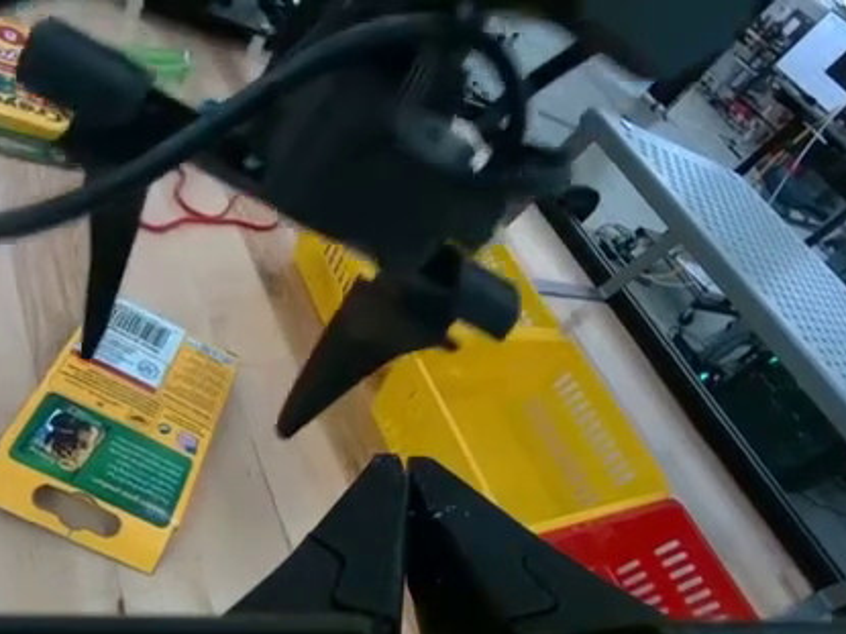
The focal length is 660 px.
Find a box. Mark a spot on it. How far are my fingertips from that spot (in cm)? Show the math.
Where the fingertips would meet: at (406, 482), depth ≈ 10.9 cm
Box: at (94, 465), depth ≈ 24.6 cm
Ahead = object depth - fingertip depth = 24.6 - 10.9 = 13.7 cm
Right of the fingertips ≈ -10.3 cm
Down from the fingertips ≈ 1.7 cm
Distance = √(ahead² + right² + down²) = √(13.7² + (-10.3)² + 1.7²) = 17.2 cm
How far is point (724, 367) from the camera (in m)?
2.941
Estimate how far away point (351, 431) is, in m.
0.347
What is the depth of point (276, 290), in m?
0.385
